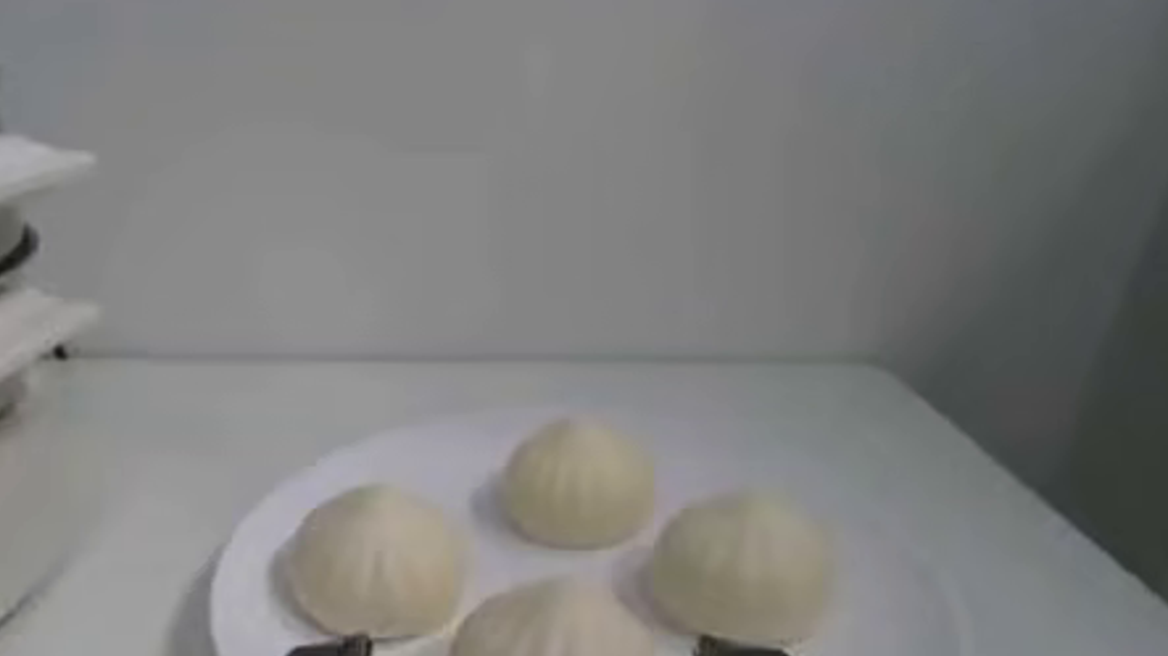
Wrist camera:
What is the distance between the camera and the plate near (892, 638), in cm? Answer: 36.4 cm
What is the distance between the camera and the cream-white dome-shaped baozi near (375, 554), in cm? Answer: 35.2 cm
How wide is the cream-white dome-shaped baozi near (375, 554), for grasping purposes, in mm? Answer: 79 mm
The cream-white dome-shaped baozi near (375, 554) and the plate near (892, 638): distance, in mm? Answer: 220 mm
